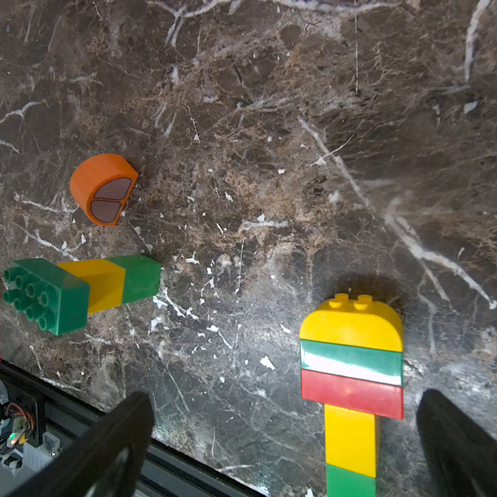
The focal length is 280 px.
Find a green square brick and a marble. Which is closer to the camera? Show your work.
Green square brick: at (143, 270), depth ≈ 25.6 cm
Marble: at (433, 156), depth ≈ 17.5 cm
Comparison: 17.5 < 25.6
Closer to the camera: marble
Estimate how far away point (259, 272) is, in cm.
23.2
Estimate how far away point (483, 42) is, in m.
0.161
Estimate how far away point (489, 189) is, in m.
0.164
